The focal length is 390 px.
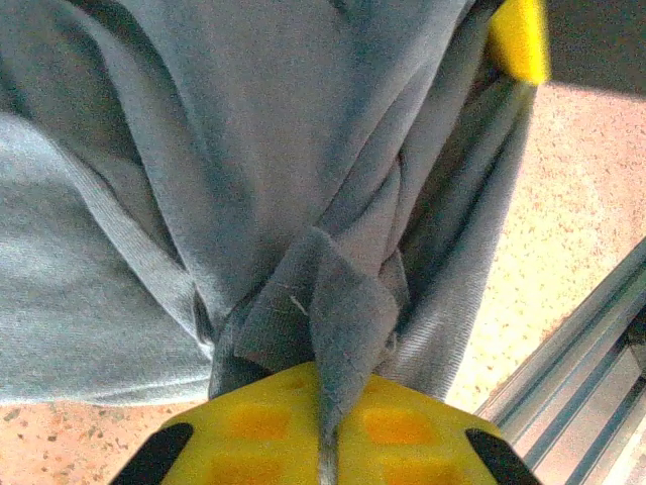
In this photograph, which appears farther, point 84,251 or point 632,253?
point 632,253

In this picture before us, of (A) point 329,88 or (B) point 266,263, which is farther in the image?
(A) point 329,88

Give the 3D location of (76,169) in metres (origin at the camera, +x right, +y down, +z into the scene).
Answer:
(-0.067, -0.020, 0.105)

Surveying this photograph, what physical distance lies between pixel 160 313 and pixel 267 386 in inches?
2.11

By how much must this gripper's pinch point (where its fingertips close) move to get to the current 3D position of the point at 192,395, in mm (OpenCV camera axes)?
(-45, 17, 36)

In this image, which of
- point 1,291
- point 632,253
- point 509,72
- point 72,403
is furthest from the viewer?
point 632,253

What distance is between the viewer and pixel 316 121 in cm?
13.6

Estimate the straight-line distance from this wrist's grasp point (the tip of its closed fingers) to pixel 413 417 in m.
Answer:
0.03

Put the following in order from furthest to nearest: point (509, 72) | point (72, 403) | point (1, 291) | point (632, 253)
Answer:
1. point (632, 253)
2. point (509, 72)
3. point (72, 403)
4. point (1, 291)

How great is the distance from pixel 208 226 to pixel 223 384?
0.142 ft

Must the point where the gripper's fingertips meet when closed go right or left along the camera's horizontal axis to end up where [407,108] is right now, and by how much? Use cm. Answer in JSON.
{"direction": "right", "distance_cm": 2.8}

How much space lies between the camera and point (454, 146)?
15.7 cm

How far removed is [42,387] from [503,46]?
0.638 ft

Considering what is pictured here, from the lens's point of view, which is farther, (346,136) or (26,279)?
(346,136)

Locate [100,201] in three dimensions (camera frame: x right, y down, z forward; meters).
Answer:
(-0.061, -0.011, 0.107)

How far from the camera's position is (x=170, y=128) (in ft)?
0.37

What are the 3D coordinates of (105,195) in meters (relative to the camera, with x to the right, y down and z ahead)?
(-0.060, -0.013, 0.107)

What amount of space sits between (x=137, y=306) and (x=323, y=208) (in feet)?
0.21

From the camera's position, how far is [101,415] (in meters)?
0.13

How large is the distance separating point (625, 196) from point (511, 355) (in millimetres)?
179

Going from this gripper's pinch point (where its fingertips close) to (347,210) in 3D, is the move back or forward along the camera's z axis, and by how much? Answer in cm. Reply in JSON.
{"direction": "forward", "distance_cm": 3.5}

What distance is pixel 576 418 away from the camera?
22.6cm

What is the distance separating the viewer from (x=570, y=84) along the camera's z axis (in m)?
0.14

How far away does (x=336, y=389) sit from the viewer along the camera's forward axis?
0.218 ft

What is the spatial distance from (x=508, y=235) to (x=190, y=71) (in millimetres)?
195

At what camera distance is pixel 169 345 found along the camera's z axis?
0.12 m

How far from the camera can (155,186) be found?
0.11m
